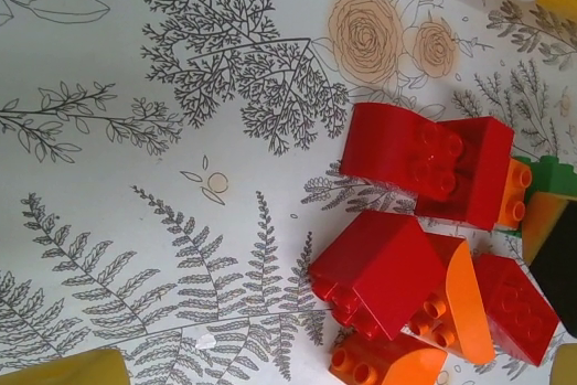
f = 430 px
TCP lateral offset to the orange brick located at 388,374	2.0 cm right
gripper-frame vertical shift to the orange brick located at 388,374	5.7 cm down
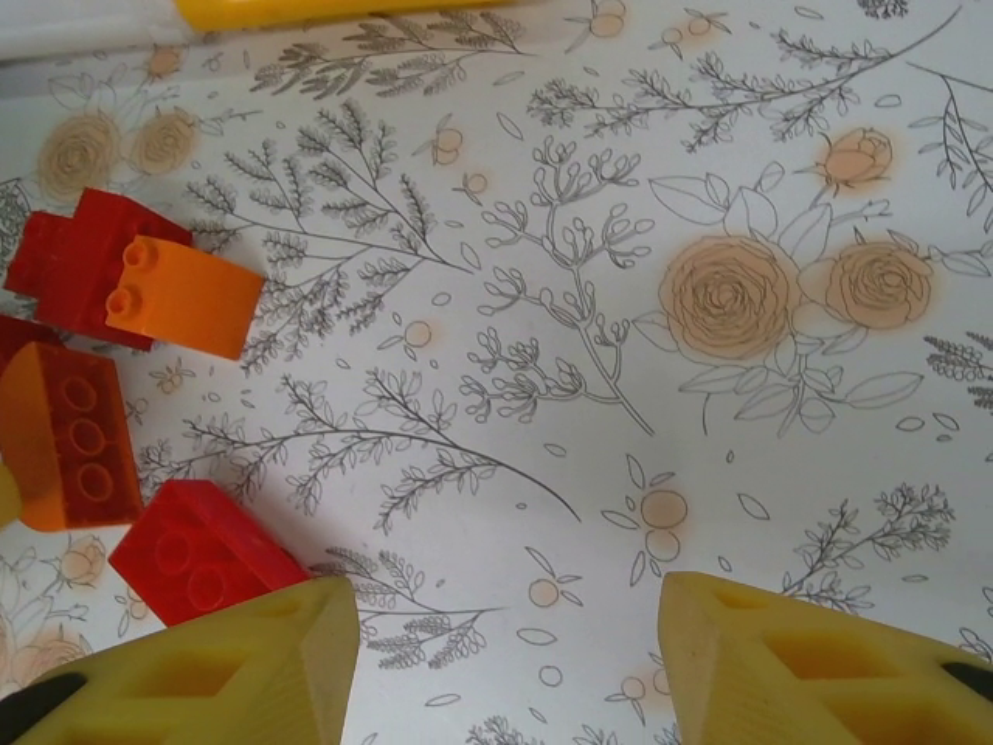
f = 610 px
TCP lateral offset to the orange lego located at 186,295	10.3 cm left
gripper-frame vertical shift to the orange lego located at 186,295	1.1 cm up
